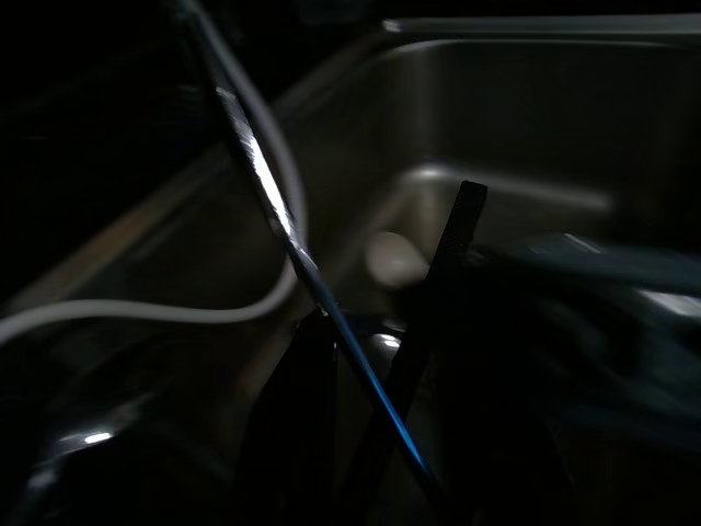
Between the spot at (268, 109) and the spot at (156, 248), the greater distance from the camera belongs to the spot at (268, 109).
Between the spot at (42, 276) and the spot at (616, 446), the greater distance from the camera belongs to the spot at (42, 276).
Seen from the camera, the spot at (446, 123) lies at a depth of 56.1 centimeters.
